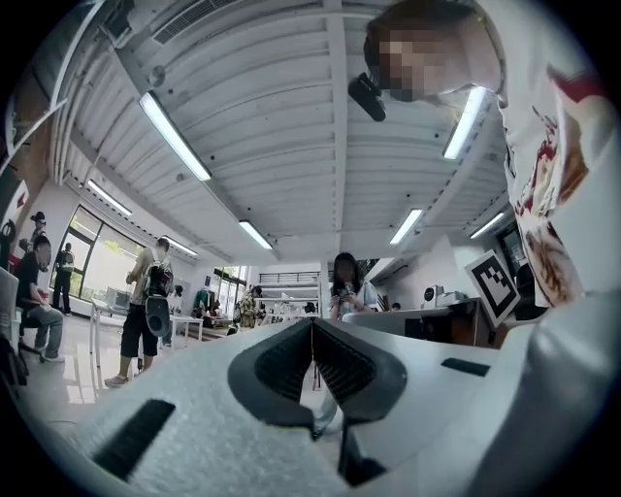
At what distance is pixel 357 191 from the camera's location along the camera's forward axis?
7.679ft

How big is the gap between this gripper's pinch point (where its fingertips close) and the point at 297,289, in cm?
420.4

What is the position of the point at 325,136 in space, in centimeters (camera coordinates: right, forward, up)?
(18.1, 150.7, 133.5)

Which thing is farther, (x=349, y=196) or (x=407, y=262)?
(x=407, y=262)

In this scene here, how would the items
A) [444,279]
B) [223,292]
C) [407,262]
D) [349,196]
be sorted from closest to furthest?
[349,196]
[444,279]
[407,262]
[223,292]

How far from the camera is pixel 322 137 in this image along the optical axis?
4.989 feet

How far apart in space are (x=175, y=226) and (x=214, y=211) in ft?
4.635

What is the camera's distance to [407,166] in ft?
5.910

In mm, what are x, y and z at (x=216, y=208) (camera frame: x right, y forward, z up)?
(-1860, 2588, 789)

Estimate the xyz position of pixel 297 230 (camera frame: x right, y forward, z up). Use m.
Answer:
(-0.310, 3.470, 0.412)

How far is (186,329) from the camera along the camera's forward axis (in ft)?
8.740

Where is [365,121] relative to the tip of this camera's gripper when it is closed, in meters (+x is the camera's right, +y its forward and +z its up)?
(0.618, 1.203, 1.492)

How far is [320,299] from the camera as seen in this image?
398.8cm

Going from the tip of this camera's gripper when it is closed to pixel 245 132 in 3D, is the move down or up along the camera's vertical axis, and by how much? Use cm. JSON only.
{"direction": "up", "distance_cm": 142.0}

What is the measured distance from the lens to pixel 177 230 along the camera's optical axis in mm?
2911

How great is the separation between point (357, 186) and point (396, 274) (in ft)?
17.228

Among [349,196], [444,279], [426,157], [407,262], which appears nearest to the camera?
[426,157]

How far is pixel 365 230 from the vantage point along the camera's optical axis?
10.318ft

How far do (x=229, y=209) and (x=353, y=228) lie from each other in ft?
8.677

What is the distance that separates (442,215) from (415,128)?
2297 millimetres

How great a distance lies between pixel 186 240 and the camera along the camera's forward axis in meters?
3.290

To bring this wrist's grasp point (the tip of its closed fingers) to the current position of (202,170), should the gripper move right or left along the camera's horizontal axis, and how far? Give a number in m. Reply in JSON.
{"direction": "left", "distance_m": 1.286}

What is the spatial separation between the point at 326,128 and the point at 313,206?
1.404 meters

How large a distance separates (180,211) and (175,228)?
0.682 m

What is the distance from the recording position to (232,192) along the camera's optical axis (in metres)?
2.254

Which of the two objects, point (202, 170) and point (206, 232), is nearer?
point (202, 170)

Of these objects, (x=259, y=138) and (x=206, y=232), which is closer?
(x=259, y=138)
